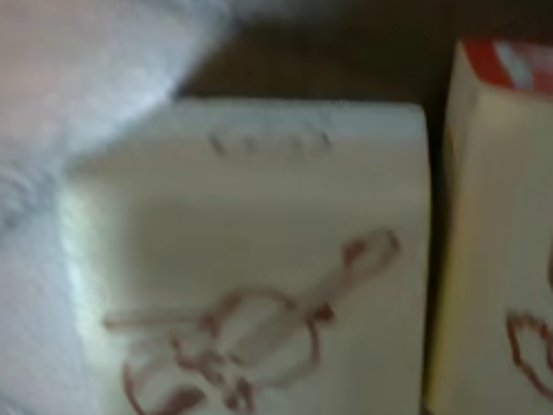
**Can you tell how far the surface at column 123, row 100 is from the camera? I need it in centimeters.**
Looks like 9.0 centimeters.

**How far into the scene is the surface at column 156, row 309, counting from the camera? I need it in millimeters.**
63 millimeters.

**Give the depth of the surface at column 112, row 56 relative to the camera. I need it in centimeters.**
Its depth is about 8.8 centimeters.

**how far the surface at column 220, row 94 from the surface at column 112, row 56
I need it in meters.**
I'd say 0.013 meters.

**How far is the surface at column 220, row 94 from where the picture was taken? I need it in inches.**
Somewhere near 3.4 inches.

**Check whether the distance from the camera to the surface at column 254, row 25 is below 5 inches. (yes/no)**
yes

